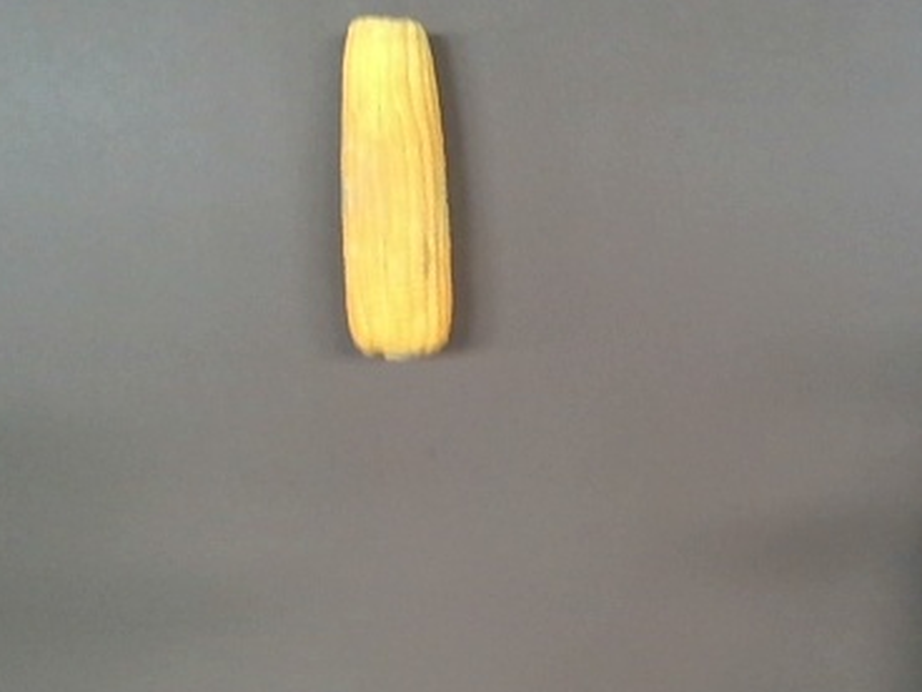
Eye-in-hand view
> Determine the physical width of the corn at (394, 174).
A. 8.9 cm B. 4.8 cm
B
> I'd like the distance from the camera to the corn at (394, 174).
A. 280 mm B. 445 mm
B
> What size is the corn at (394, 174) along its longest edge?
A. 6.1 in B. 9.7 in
A
